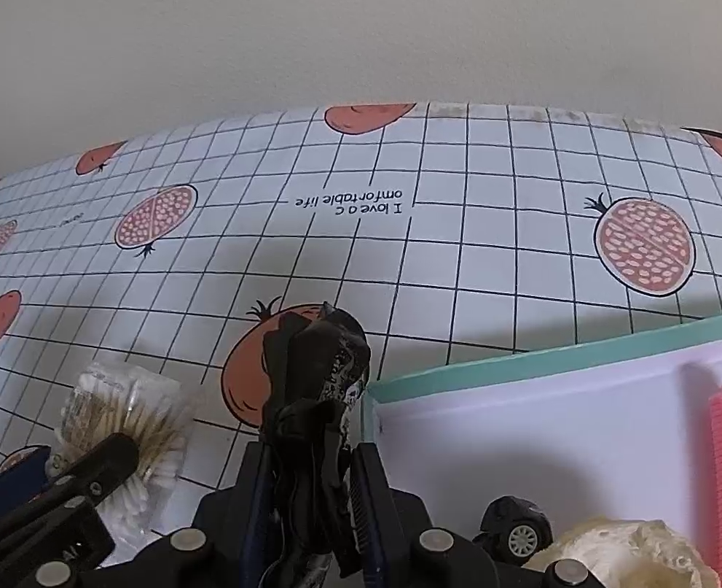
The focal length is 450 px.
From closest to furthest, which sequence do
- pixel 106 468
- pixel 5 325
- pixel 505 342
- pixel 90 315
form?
pixel 106 468, pixel 505 342, pixel 90 315, pixel 5 325

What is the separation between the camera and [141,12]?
1.066 feet

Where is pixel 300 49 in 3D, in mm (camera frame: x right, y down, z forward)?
(-44, -207, 336)

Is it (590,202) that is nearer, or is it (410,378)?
(410,378)

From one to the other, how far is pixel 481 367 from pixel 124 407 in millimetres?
147

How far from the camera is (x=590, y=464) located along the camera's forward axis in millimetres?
149

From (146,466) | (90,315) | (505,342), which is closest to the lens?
(146,466)

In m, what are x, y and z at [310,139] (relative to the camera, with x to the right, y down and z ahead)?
(-0.035, -0.113, 0.313)

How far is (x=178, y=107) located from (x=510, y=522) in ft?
1.44

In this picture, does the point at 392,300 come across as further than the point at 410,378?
Yes

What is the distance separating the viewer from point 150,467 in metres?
0.17

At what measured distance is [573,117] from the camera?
275mm

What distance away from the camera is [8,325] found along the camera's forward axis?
281mm

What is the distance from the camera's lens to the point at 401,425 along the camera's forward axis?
0.17 m

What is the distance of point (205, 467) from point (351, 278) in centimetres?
11.8

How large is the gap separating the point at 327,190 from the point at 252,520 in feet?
0.75

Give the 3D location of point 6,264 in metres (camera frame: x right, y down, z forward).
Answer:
(-0.341, -0.038, 0.336)

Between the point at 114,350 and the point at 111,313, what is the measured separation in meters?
0.03

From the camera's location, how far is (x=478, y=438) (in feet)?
0.54

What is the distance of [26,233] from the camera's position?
1.182ft

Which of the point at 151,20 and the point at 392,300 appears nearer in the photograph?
the point at 392,300

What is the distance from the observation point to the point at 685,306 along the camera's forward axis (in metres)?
0.18

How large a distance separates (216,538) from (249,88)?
38.5 cm
